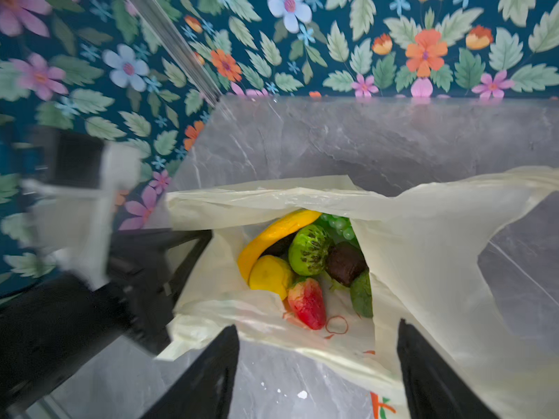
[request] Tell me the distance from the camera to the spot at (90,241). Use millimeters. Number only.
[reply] 171
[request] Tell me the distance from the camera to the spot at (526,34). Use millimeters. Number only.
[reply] 299
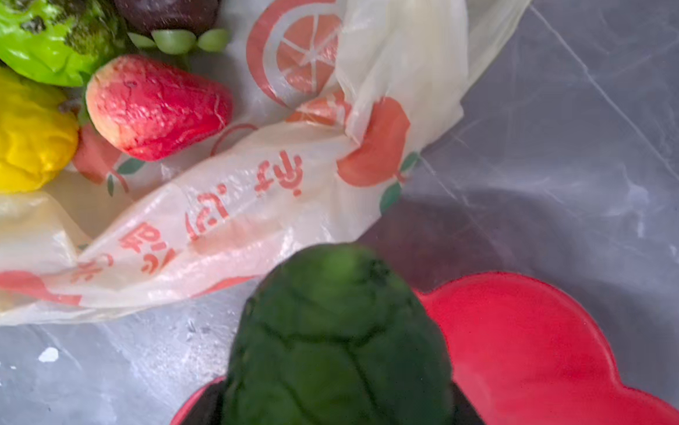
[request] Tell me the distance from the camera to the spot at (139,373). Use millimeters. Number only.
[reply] 241
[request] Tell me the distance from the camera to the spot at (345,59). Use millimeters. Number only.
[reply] 175
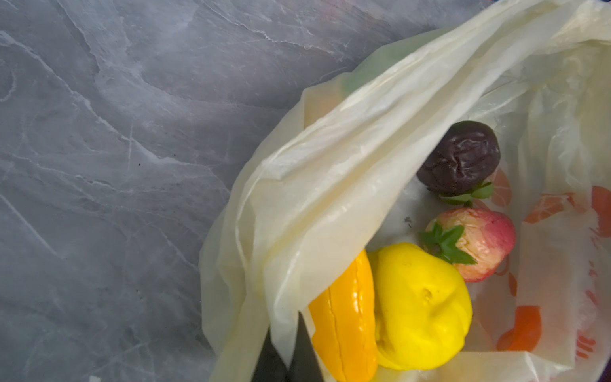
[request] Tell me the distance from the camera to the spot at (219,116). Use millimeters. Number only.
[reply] 211
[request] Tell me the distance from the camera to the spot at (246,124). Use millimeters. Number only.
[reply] 216
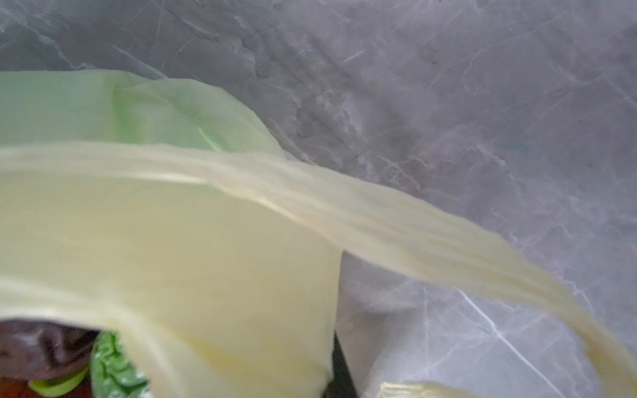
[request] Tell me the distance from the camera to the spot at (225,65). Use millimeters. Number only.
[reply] 152
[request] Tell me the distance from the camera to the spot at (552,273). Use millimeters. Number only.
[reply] 152
